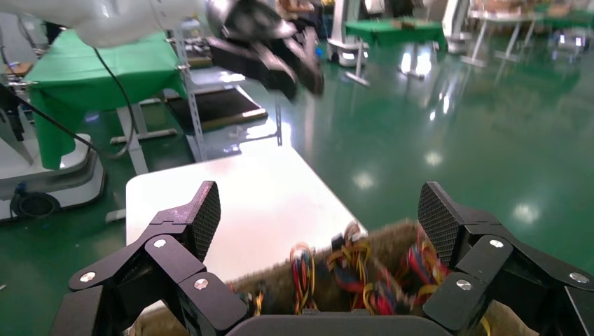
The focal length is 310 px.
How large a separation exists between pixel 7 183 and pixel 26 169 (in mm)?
103

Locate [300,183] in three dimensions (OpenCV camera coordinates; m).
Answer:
(0.005, 0.035, 0.930)

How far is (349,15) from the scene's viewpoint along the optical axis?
2699 mm

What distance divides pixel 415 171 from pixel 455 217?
172.3cm

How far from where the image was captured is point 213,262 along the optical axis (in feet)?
2.316

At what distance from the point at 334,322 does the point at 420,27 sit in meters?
2.829

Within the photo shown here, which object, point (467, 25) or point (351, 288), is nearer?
point (351, 288)

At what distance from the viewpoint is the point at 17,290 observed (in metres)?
1.194

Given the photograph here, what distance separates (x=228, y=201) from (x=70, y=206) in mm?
1173

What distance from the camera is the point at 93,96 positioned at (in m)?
1.076

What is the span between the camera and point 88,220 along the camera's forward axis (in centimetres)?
148.6

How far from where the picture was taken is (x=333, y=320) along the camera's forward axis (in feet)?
0.211

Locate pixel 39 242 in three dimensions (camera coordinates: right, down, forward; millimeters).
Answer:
(-1190, 326, 1386)

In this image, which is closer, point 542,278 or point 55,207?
point 542,278

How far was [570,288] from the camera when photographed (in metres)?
0.081

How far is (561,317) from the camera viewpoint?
0.267 ft

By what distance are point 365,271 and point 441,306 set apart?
0.310 meters

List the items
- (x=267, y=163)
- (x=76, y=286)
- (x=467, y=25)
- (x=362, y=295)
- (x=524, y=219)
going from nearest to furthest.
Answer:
1. (x=76, y=286)
2. (x=362, y=295)
3. (x=267, y=163)
4. (x=524, y=219)
5. (x=467, y=25)

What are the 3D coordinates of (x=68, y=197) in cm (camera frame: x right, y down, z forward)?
(-114.0, 13.0, 149.9)

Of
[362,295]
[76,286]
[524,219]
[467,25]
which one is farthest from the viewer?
[467,25]

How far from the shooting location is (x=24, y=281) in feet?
4.016

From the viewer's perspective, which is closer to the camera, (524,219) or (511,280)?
(511,280)
